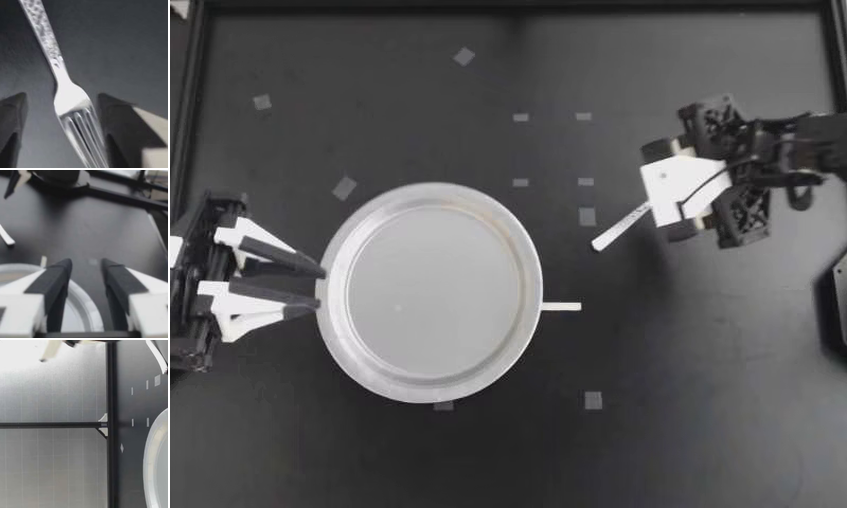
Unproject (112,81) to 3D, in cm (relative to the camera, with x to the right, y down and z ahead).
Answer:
(2.0, -0.2, 23.6)

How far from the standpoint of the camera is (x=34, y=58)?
0.688 feet

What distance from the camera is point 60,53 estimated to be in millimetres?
215

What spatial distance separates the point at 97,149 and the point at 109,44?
0.264 feet

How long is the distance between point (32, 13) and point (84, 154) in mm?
113

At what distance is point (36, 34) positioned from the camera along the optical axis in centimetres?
20.5

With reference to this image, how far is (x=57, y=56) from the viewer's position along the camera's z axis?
0.215 meters

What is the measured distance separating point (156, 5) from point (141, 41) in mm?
26

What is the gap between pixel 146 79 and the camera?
24.7 cm

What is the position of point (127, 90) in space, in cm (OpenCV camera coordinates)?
(3.2, 0.5, 24.4)

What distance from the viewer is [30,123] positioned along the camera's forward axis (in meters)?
0.223

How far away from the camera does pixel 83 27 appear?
0.216 m

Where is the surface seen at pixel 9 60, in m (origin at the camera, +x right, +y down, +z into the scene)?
(-0.047, -0.015, 0.204)

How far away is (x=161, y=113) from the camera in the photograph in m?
0.263

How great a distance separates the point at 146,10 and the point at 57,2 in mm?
64

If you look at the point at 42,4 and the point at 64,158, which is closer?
the point at 42,4

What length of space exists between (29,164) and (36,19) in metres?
0.103

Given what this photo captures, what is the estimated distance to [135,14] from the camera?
228mm

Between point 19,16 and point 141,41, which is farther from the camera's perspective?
point 141,41
